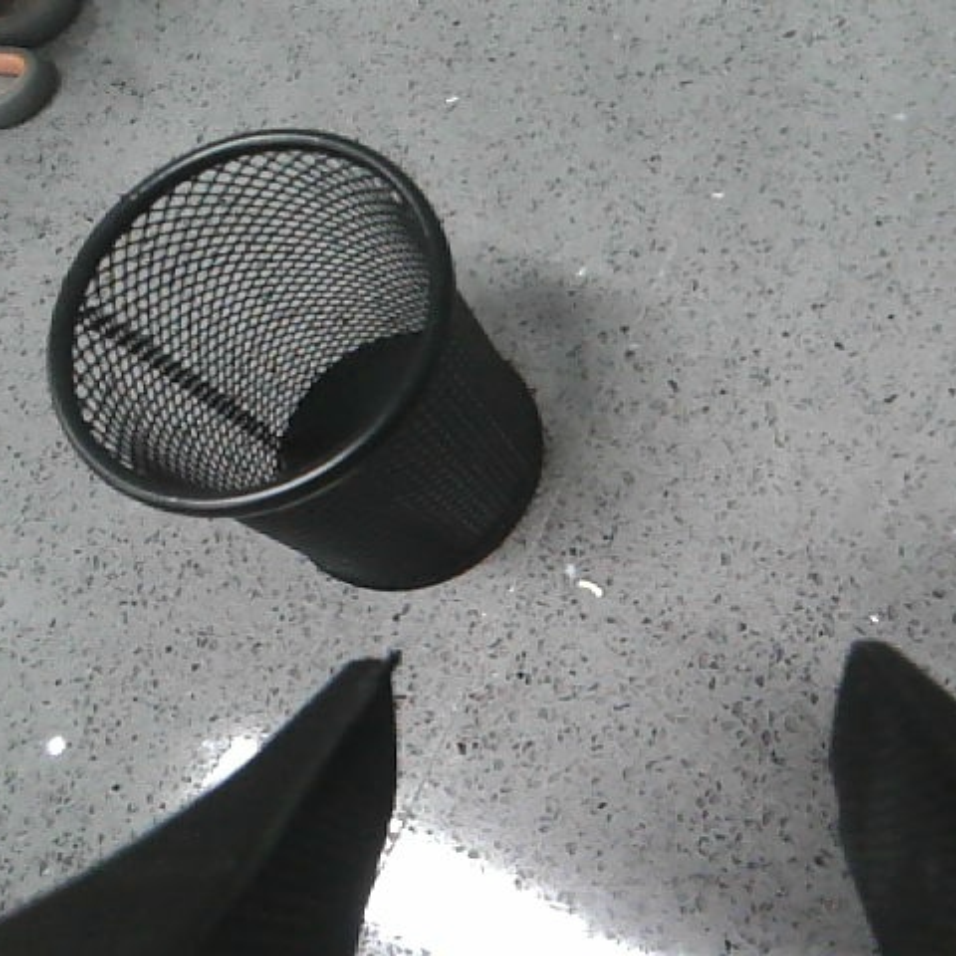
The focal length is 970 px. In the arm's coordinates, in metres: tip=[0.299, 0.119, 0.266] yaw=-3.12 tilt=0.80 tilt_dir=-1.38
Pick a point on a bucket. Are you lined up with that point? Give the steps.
Bucket: at (275, 359)
Spot straight below the gripper: (725, 810)
Gap right in the image ≈ -0.117 m
Gap up in the image ≈ 0.125 m
Image right, in the arm's axes = (cos(yaw), sin(yaw)) = (cos(-3.12), sin(-3.12)) = (-1.000, -0.022)
Image up, in the arm's axes = (-sin(yaw), cos(yaw)) = (0.022, -1.000)
Move = gap right * image right + gap up * image up = -0.117 * (-1.000, -0.022) + 0.125 * (0.022, -1.000) = (0.120, -0.122) m
New position = tip + move = (0.299, 0.119) + (0.120, -0.122) = (0.419, -0.003) m
Length of the move = sqrt(0.120^2 + (-0.122)^2) = 0.171 m
Lined up (within 0.02 m)? 0.171 >= 0.02, so no
